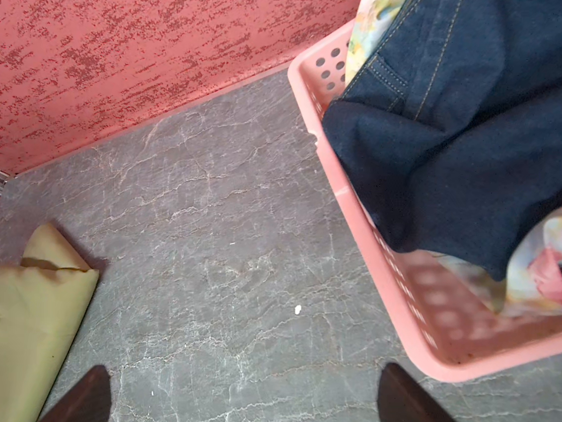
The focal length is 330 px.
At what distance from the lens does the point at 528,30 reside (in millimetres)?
244

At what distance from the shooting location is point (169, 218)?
410mm

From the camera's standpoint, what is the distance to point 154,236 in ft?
1.34

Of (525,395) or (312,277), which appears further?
(312,277)

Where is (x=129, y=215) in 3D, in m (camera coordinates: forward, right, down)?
(0.441, -0.212, 0.006)

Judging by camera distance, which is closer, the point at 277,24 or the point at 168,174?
the point at 277,24

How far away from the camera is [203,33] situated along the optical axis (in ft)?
1.33

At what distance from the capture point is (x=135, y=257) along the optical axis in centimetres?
40.7

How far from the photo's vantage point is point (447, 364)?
0.587ft

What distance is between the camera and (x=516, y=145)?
0.23 metres

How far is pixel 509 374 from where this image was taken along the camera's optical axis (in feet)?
0.78

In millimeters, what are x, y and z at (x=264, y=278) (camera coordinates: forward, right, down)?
(327, -18, 60)

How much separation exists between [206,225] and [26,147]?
1.608 ft

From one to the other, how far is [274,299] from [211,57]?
1.024 feet

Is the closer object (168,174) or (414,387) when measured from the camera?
(414,387)

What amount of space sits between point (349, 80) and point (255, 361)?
252 millimetres

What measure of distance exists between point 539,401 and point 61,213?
1.983 feet

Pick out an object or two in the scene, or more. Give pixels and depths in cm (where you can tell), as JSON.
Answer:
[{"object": "dark blue denim skirt", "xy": [541, 85], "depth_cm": 23.8}, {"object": "pink basket", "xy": [438, 341]}]
